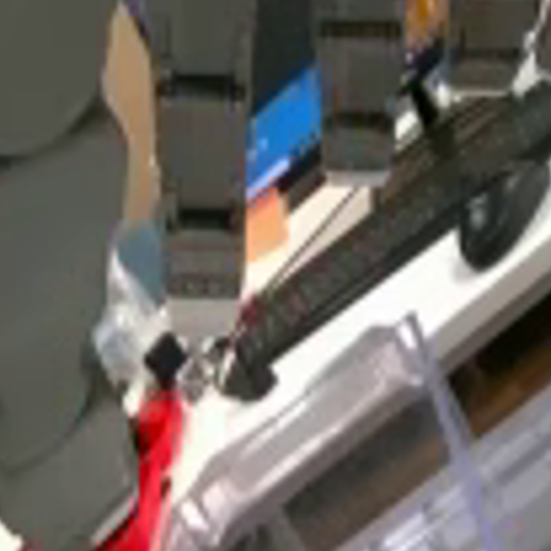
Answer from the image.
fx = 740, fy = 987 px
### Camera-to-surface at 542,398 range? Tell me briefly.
0.290 m.

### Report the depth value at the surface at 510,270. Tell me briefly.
Estimated at 0.557 m.

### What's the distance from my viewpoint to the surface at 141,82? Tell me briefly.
About 2.666 m from the camera.

